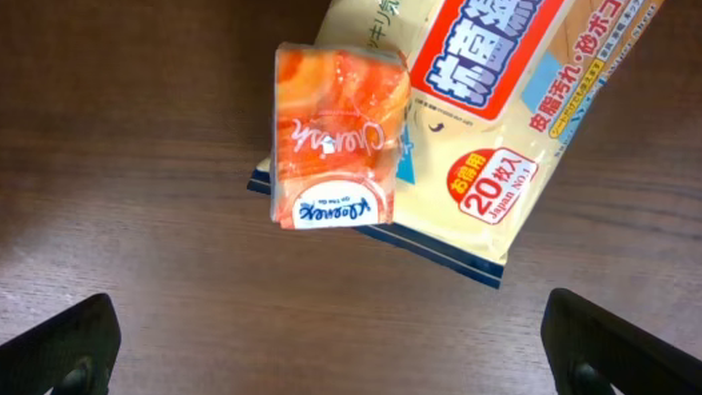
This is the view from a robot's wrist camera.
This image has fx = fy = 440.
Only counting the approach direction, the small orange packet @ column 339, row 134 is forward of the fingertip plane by 87 mm.
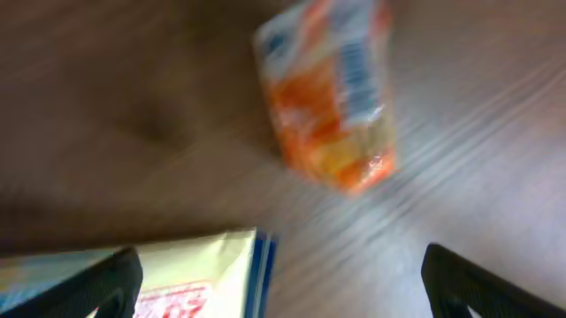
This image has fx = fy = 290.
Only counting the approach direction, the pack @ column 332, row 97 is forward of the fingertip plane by 34 mm.
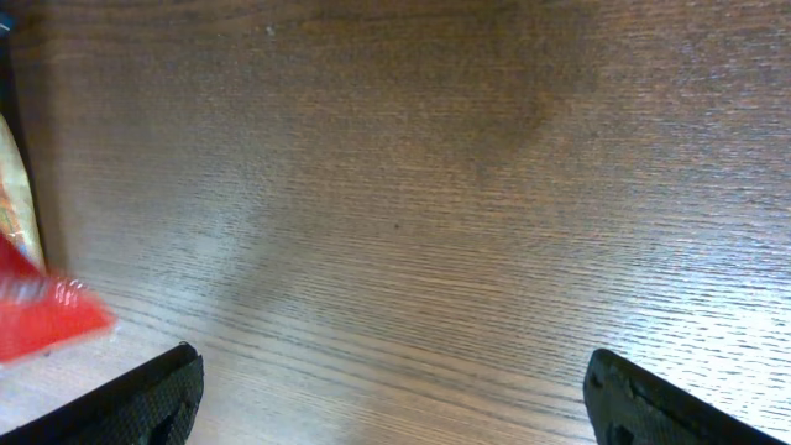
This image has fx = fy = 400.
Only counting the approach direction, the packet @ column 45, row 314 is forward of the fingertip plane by 23 mm.
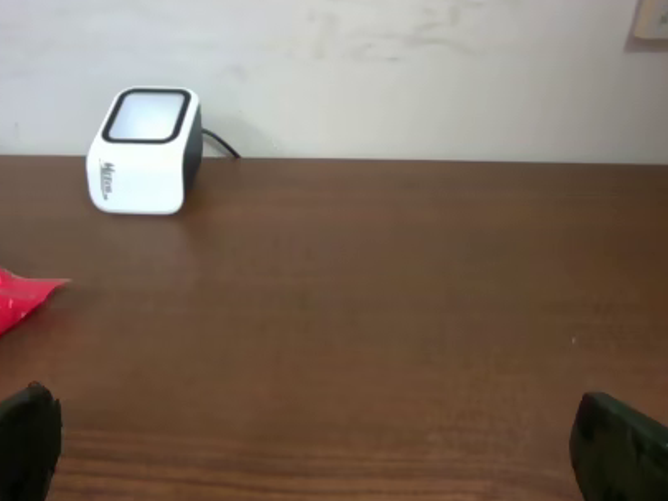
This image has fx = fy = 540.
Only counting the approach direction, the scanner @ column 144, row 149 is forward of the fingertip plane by 397 mm.
